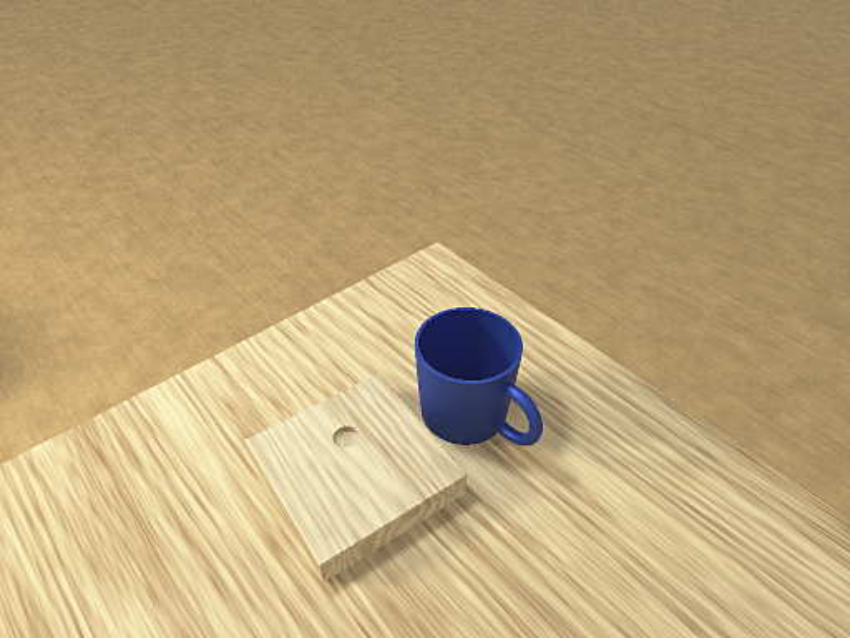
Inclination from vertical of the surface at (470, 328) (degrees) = 3
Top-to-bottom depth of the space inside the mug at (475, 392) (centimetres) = 8
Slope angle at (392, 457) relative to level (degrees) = 0
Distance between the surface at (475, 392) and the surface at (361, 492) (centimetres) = 11
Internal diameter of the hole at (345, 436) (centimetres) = 2
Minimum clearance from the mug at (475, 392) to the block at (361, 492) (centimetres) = 1
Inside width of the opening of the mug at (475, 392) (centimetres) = 8
